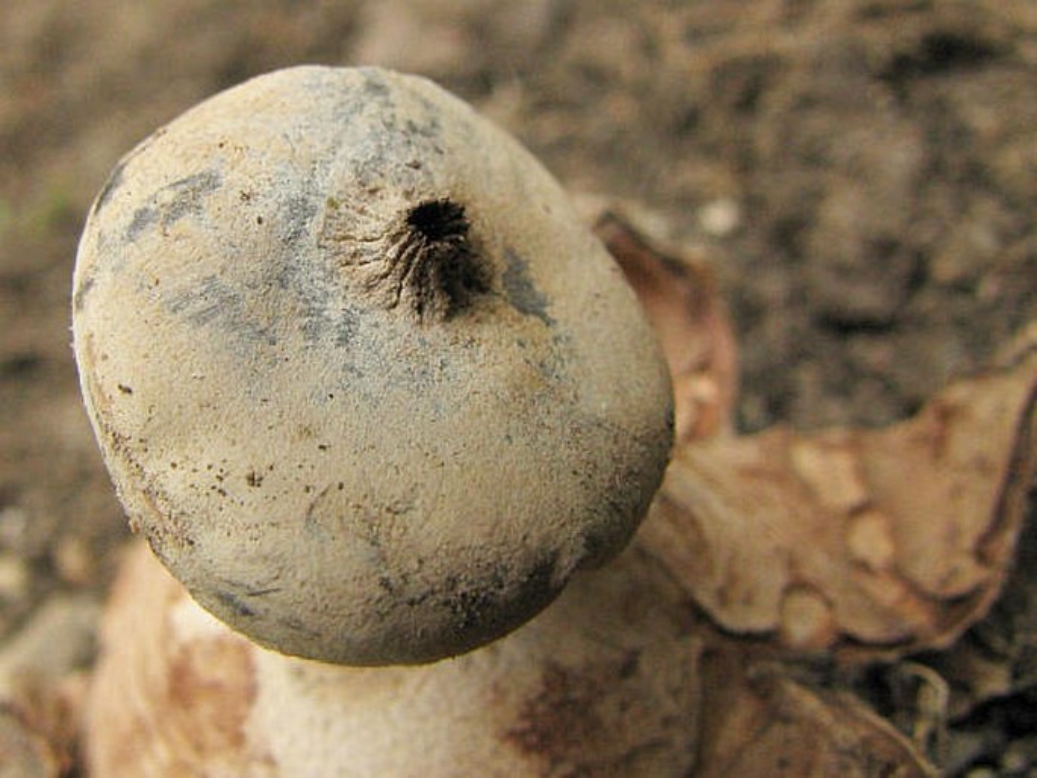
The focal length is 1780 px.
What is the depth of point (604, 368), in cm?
6.5
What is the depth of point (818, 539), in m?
0.09
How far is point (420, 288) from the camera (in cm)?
6.2
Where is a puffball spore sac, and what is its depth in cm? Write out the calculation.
Location: (364, 367)
Edges: (155, 135), (563, 585)
Apparent size = √((563 - 155)² + (585 - 135)²) = 607 px
Real size ≈ 2.1 cm
Depth = focal length · real size / apparent size = 1780 · 2.1 / 607 = 6.2 cm
